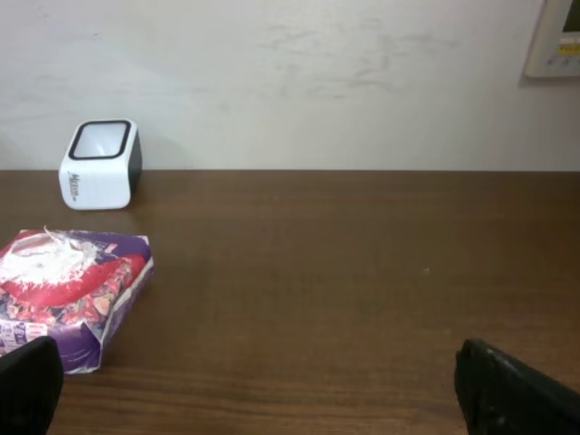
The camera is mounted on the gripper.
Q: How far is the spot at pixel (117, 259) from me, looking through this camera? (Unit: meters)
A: 0.319
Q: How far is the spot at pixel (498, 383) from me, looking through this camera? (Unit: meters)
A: 0.081
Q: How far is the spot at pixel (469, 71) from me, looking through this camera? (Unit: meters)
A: 0.568
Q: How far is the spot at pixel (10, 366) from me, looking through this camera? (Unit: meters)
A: 0.073
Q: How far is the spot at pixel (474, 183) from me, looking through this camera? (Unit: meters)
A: 0.600
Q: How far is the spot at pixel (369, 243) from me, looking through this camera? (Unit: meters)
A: 0.453
